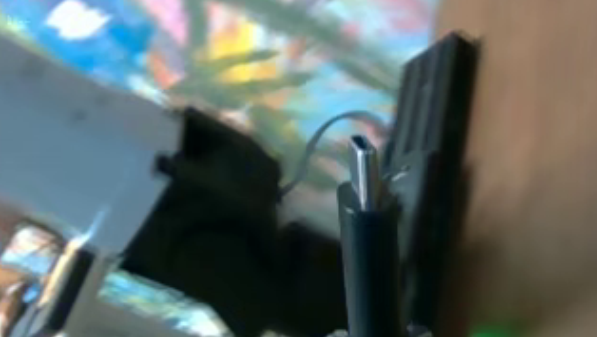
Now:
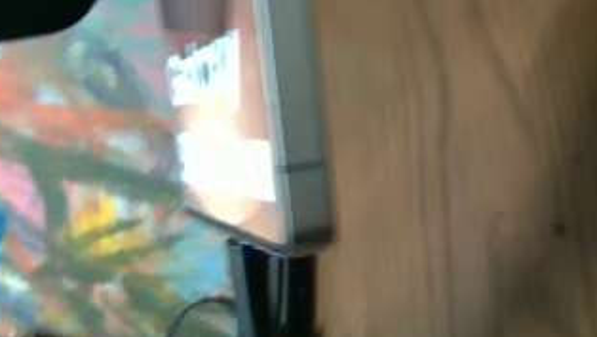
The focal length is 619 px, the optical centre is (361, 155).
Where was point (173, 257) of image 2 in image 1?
[301, 96]
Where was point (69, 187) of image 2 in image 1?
[212, 8]
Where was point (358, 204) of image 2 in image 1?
[536, 39]
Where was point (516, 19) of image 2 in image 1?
out of view
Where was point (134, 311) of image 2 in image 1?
hidden
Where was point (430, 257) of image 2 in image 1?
out of view
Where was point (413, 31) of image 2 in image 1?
out of view
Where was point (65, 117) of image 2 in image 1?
out of view
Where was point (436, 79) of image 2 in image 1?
out of view
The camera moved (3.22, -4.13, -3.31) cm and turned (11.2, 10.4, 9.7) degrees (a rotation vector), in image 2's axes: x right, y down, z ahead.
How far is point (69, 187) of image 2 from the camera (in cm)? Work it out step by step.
In image 1: (212, 8)
Lens distortion: small
Without the rotation = (212, 8) rotated by (-11.2, -10.4, -9.7) degrees = (78, 164)
Parallax in y = 164 − 187 = -23 px
Pixels from centre = 164 − 155 = 9 px
Depth = (focal length × move down − pixels from centre × move ahead) ÷ parallax = (619 × (-4.13) − 9 × (-3.31)) ÷ (-23) = (-2556.47 − (-29.79)) ÷ (-23) = -2526.68 ÷ (-23) = 109.9 cm
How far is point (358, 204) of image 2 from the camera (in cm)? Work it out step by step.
In image 1: (536, 39)
Lens distortion: small
Without the rotation = (536, 39) rotated by (-11.2, -10.4, -9.7) degrees = (407, 146)
Parallax in y = 146 − 204 = -58 px
Pixels from centre = 146 − 155 = -9 px
Depth = (focal length × move down − pixels from centre × move ahead) ÷ parallax = (619 × (-4.13) − (-9) × (-3.31)) ÷ (-58) = (-2556.47 − 29.79) ÷ (-58) = -2586.26 ÷ (-58) = 44.6 cm
